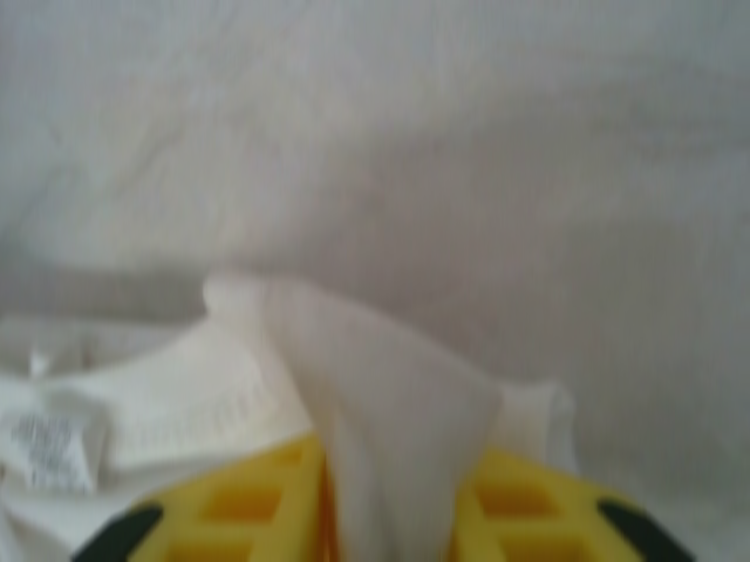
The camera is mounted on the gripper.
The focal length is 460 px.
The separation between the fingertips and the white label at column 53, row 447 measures 93mm.
